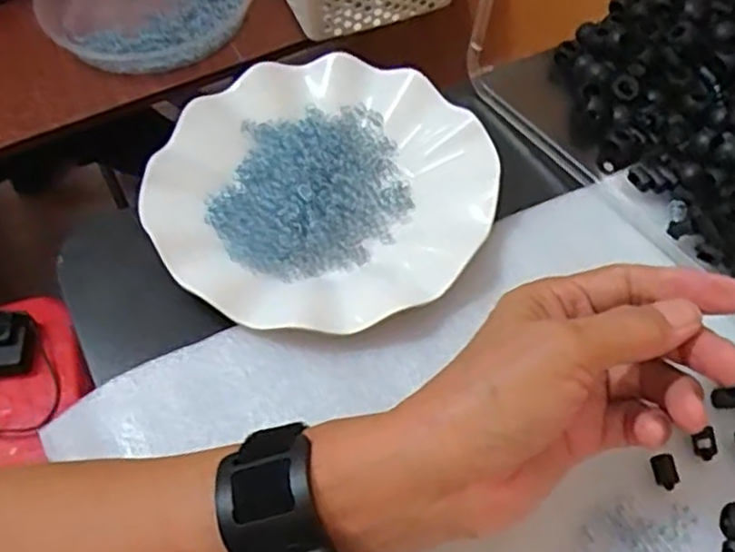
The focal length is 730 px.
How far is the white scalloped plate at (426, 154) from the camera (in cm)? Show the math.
Edge pixels: (139, 192), (499, 192)
True size ≈ 20.1 cm
Size in the image = 499 − 139 = 360 px
Depth = focal length × true size ÷ size in the image = 730 × 20.1 ÷ 360 = 40.8 cm
